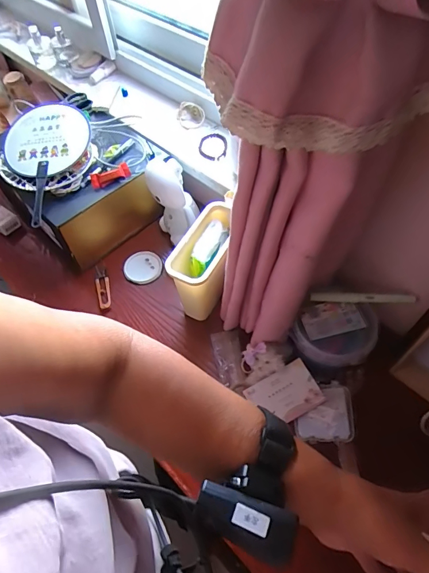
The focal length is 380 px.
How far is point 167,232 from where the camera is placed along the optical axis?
2.462ft

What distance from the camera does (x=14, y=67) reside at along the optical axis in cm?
100.2

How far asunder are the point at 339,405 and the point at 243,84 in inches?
17.16

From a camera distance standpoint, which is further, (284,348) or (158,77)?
(158,77)

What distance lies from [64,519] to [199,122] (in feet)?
2.269

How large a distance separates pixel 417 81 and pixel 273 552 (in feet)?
1.146

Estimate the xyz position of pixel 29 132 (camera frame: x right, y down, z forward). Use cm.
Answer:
(-33.3, -27.7, 67.8)

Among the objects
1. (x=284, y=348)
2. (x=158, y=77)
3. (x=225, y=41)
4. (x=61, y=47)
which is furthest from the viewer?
(x=61, y=47)

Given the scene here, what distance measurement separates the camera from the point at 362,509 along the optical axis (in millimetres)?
281

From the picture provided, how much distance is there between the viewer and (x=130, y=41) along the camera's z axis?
0.899 m

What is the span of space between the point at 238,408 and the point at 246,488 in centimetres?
5.7

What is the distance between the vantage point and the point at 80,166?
67.6 centimetres

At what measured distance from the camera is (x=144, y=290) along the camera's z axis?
0.683 m

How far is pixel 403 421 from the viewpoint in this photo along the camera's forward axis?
51.9 centimetres

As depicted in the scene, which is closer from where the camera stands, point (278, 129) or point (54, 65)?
point (278, 129)

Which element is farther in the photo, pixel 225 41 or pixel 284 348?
pixel 284 348

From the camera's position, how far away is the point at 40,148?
67.3cm

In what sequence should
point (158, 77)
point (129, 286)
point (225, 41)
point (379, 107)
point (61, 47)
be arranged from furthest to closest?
point (61, 47) > point (158, 77) > point (129, 286) > point (225, 41) > point (379, 107)

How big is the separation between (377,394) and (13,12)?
1283 mm

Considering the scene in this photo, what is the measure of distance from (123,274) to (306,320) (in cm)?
34.4

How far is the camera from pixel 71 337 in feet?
0.846

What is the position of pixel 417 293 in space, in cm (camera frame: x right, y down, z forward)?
(27.3, 1.0, 52.4)

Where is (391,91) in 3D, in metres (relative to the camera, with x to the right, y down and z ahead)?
(0.115, -0.127, 0.252)
